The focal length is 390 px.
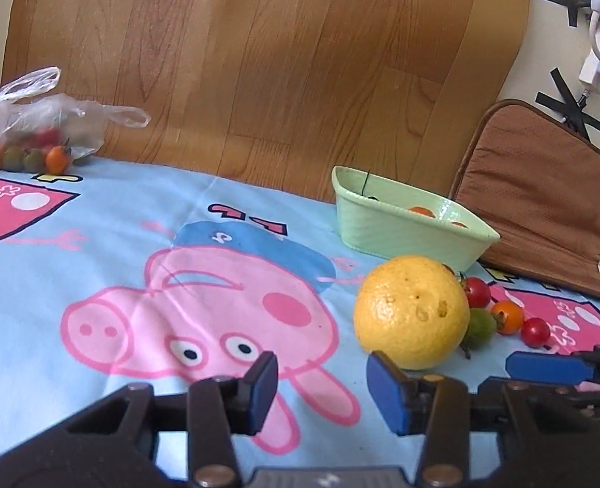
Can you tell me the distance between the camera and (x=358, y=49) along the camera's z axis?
1.516ft

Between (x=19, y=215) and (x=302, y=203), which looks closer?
(x=19, y=215)

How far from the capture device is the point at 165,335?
0.626ft

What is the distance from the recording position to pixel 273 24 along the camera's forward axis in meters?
0.448

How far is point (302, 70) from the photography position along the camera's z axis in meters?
0.480

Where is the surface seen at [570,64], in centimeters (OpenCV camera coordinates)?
(43.5, -30.8, 47.0)

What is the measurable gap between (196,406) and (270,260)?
219mm

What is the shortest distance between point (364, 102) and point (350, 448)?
45.8 centimetres

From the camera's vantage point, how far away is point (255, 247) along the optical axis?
12.51 inches

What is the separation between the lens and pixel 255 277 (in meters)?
0.273

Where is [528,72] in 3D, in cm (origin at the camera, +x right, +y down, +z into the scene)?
(35.0, -27.6, 48.4)

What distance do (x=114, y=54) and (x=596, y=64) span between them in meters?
0.730

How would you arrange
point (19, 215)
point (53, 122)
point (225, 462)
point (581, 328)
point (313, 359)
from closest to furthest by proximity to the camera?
1. point (225, 462)
2. point (313, 359)
3. point (19, 215)
4. point (581, 328)
5. point (53, 122)

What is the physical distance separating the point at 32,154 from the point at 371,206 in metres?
0.378

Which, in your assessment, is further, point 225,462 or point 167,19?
point 167,19

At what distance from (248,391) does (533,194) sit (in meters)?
0.602

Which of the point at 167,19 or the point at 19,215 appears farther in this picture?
the point at 167,19

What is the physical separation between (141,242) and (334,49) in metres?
0.355

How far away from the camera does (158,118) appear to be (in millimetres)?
508

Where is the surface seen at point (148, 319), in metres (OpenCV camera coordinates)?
(-0.084, 0.040, 0.199)

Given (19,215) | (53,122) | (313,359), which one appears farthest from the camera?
(53,122)

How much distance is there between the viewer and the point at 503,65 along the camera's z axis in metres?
0.458

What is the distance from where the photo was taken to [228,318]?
22.3 centimetres
